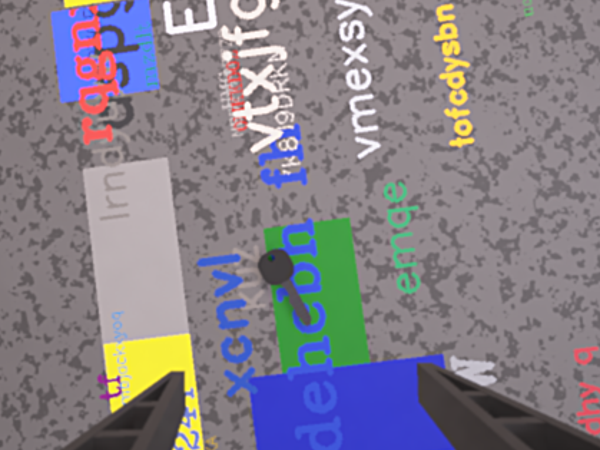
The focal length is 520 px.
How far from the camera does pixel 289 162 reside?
0.989ft

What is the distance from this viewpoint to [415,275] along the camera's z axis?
0.304 m

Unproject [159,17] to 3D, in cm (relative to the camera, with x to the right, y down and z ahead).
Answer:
(-8.4, -12.4, 29.9)

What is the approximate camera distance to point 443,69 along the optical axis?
1.003 feet

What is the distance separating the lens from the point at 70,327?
29.5 centimetres

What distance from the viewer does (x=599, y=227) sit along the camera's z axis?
30.9 cm

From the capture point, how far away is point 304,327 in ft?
0.988

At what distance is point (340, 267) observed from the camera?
0.992ft

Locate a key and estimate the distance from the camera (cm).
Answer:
(282, 277), 29.7 cm

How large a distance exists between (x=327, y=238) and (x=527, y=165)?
0.122 m

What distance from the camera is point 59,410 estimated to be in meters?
0.295

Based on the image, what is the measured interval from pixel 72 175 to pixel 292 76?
14.3 cm

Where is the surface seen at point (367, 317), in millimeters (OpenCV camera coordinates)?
(38, 52, 303)
